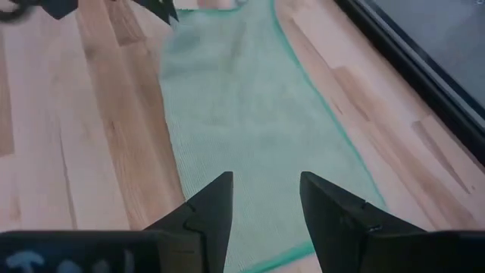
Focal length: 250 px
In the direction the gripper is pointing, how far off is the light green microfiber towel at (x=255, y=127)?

0.187 m

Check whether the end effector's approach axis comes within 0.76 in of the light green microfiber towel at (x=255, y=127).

no

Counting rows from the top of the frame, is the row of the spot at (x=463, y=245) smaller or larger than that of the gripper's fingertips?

larger

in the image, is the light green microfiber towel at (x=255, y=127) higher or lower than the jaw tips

higher

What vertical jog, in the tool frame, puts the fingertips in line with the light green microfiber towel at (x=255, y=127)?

0.037 m down

